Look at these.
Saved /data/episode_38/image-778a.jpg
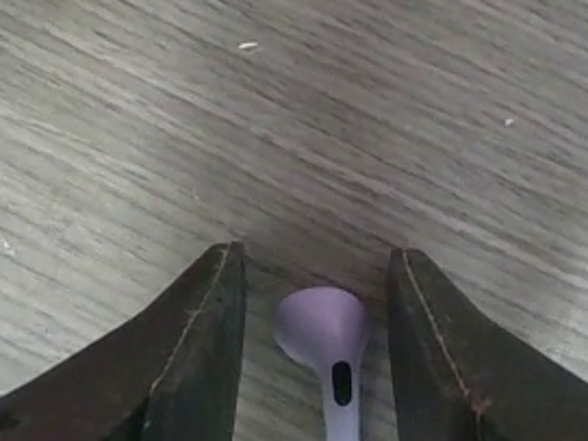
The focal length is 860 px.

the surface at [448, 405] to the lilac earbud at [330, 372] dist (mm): 69
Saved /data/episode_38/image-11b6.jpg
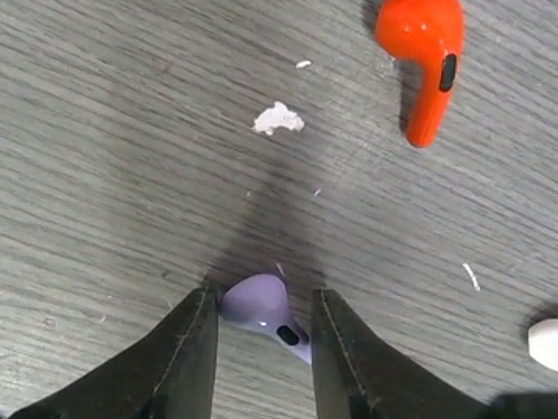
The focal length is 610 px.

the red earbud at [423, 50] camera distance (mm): 116
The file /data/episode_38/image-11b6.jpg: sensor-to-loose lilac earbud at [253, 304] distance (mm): 147
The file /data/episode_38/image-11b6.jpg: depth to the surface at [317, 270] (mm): 149
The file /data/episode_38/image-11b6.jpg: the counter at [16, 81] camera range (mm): 123
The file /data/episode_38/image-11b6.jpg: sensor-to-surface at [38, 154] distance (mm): 130
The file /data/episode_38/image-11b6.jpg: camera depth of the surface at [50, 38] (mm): 119
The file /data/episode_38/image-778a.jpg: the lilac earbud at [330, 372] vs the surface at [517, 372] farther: lilac earbud at [330, 372]
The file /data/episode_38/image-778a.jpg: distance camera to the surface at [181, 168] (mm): 153
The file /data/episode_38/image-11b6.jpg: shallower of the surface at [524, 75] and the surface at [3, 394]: surface at [524, 75]
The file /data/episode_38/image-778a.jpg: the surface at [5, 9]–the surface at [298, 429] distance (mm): 92
